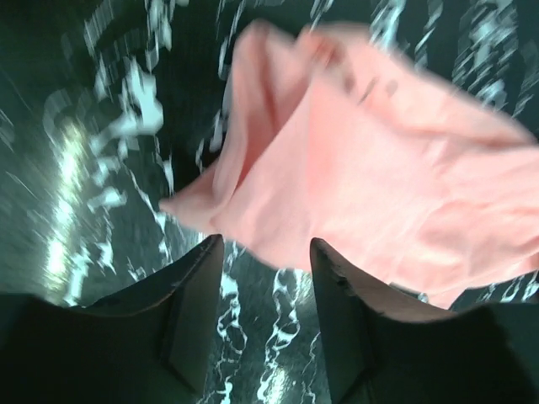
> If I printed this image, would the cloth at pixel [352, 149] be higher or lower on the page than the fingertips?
The cloth at pixel [352, 149] is higher in the image.
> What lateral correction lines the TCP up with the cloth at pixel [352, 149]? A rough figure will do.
0.06 m right or so.
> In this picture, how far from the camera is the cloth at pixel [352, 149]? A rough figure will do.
The camera is 0.23 m from the cloth at pixel [352, 149].
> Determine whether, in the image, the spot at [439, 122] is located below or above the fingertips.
In the image, the spot at [439, 122] is above the fingertips.
